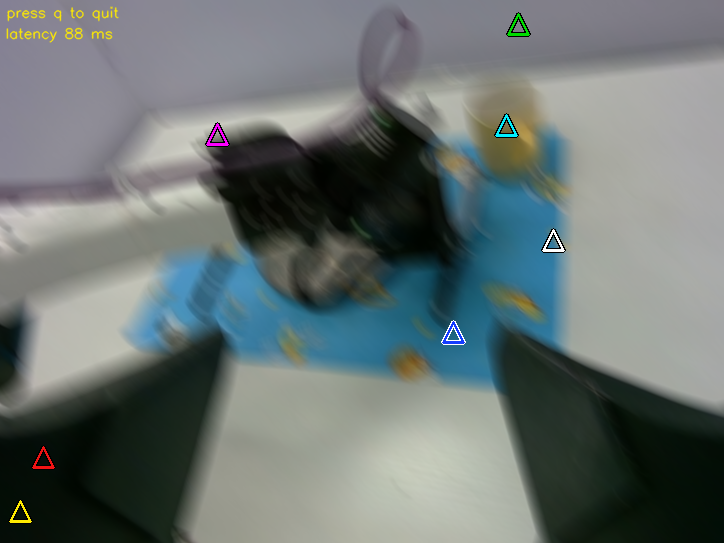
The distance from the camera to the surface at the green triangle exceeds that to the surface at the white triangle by 6.3 inches.
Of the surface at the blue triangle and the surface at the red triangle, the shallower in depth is the surface at the red triangle.
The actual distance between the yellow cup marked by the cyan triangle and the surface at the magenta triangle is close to 23.5 inches.
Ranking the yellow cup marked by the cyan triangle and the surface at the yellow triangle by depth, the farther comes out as the yellow cup marked by the cyan triangle.
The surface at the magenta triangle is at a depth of 34.5 inches.
